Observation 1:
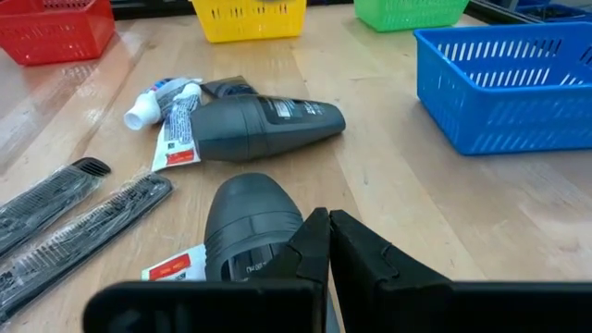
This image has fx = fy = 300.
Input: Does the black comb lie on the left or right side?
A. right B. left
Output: B
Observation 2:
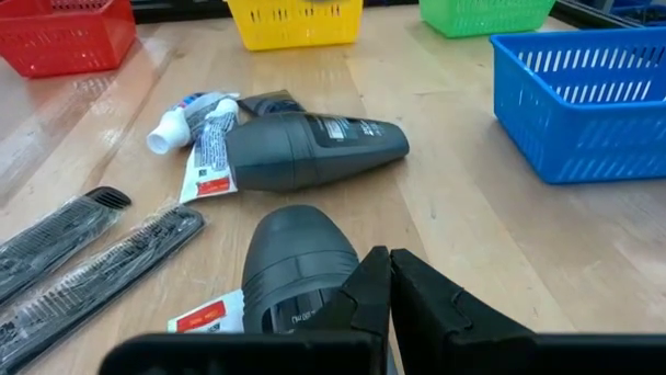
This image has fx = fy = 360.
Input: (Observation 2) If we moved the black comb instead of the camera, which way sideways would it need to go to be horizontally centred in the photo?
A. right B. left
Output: A
